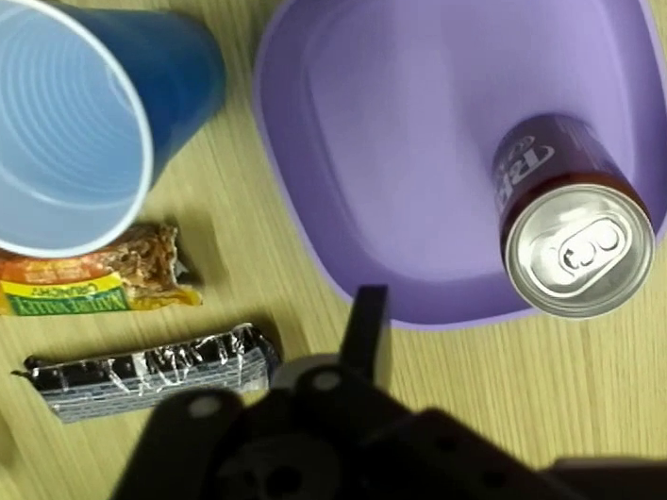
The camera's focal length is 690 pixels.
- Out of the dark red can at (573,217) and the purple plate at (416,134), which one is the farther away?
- The purple plate
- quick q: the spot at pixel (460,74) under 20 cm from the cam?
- Nope
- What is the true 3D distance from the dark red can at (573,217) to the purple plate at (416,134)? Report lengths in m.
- 0.130 m
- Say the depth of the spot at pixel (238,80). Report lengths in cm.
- 35.2 cm
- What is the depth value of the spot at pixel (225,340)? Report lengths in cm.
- 39.9 cm
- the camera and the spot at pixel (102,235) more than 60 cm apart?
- Nope
